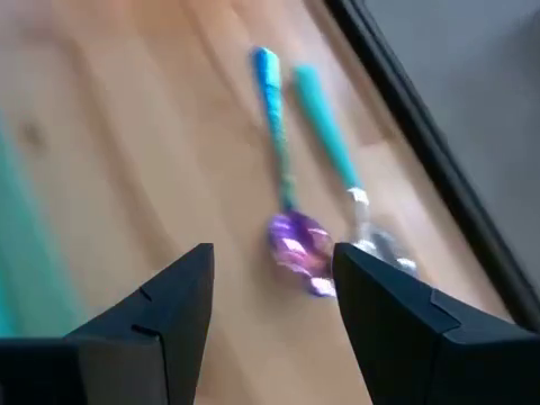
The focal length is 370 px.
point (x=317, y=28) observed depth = 34 centimetres
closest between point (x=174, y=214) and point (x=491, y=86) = Point (x=174, y=214)
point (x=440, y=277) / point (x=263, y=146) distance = 17 centimetres
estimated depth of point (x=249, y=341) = 23 centimetres
